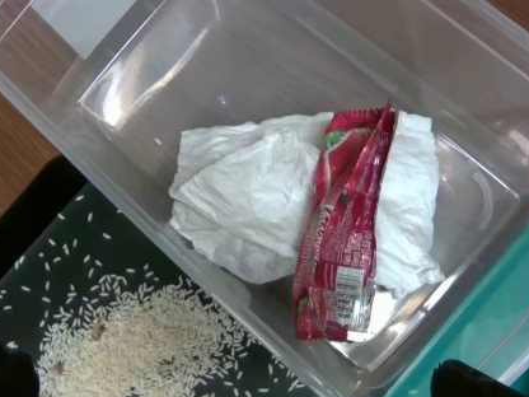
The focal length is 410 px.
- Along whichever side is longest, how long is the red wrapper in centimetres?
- It measures roughly 12.7 centimeters.
